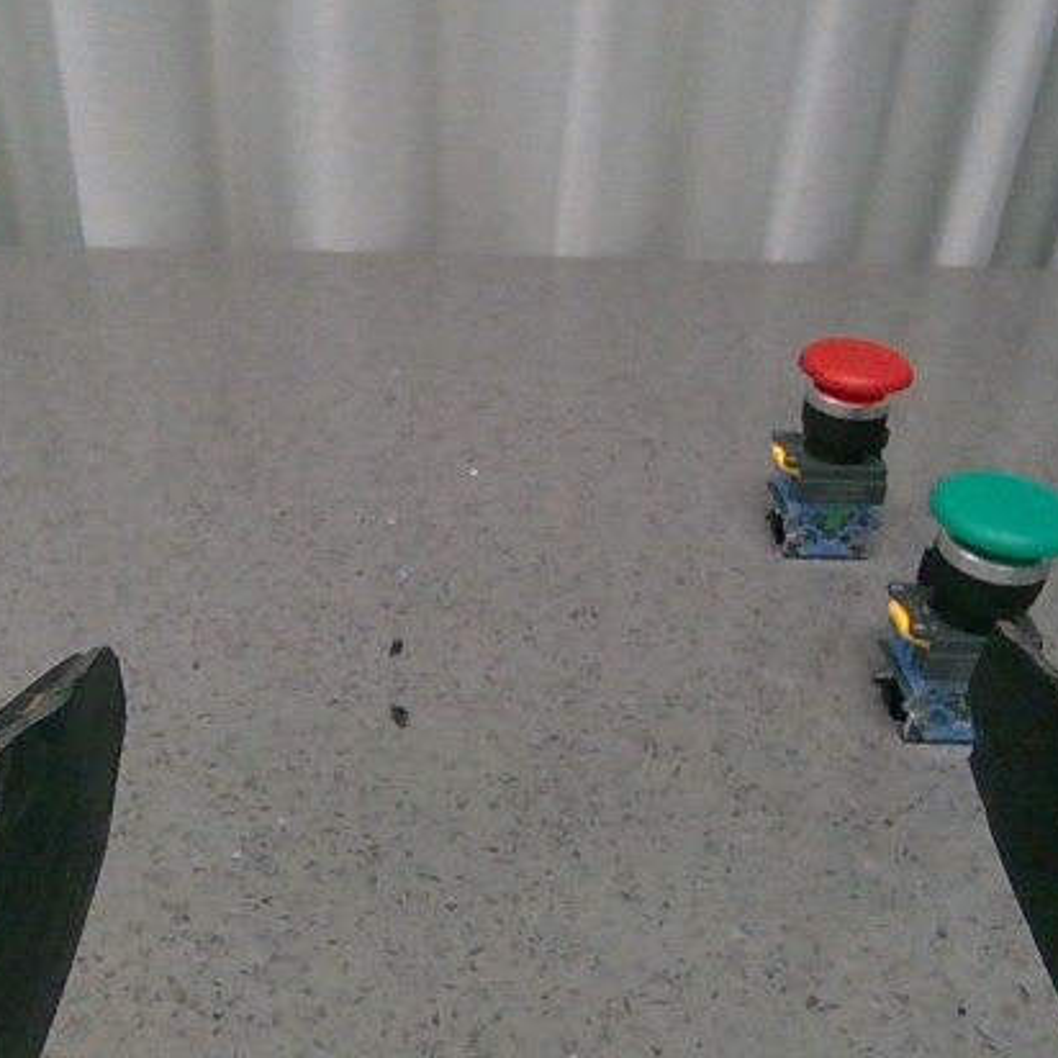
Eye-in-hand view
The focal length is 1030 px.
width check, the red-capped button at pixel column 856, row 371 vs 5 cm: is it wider No
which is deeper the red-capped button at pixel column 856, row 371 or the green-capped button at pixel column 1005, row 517 The red-capped button
